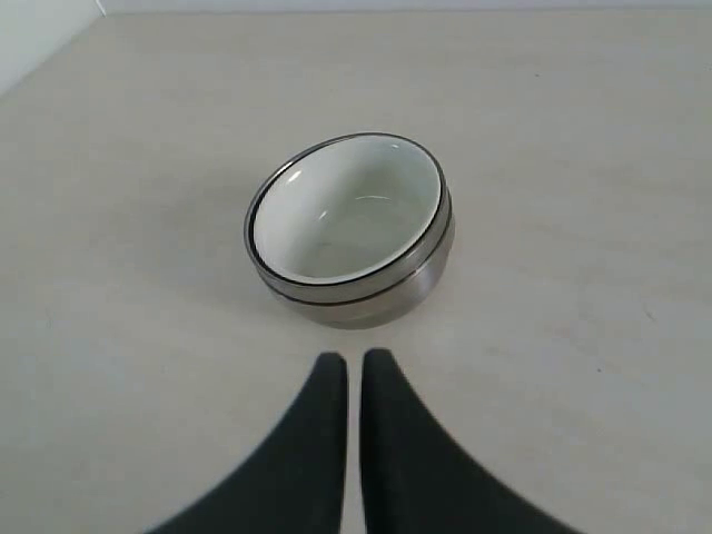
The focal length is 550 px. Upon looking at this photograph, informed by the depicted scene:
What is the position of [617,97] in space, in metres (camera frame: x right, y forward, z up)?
(0.227, 0.477, 0.127)

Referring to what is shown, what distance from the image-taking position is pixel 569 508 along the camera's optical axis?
28.5 cm

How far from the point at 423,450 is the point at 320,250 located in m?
0.343

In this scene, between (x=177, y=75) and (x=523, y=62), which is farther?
(x=177, y=75)

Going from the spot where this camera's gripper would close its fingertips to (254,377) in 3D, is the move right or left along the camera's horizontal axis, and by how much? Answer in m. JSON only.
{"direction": "left", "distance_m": 0.071}

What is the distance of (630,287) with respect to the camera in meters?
0.357

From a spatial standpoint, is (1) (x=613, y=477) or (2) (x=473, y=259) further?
(2) (x=473, y=259)

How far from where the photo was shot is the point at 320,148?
40.0cm

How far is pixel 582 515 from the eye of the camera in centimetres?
28.2

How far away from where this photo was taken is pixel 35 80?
2.793 feet

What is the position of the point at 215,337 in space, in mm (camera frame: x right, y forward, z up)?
(-107, 423, -71)

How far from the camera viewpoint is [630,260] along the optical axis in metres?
0.369

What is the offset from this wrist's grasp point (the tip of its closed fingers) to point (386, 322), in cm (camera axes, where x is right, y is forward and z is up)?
(2.2, 23.8, -1.9)

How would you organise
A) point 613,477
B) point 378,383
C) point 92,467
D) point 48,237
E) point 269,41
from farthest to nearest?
1. point 269,41
2. point 48,237
3. point 92,467
4. point 613,477
5. point 378,383

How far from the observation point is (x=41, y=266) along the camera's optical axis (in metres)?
0.539

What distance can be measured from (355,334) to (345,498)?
0.109 meters

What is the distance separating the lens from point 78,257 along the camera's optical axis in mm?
533

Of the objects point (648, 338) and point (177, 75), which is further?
point (177, 75)

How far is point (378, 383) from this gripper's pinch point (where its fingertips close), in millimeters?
22

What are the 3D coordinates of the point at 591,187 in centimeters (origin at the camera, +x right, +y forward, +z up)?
(18.0, 42.0, 4.4)

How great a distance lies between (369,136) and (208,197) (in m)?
0.216

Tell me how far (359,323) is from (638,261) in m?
0.190

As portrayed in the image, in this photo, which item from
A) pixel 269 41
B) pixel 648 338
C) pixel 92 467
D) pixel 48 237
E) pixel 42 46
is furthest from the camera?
pixel 42 46

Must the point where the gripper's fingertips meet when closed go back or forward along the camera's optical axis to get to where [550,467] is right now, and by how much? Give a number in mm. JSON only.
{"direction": "forward", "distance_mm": 180}

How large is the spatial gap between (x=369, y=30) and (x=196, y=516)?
0.681 metres

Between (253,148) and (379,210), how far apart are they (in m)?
0.214

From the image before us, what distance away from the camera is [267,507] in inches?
2.48
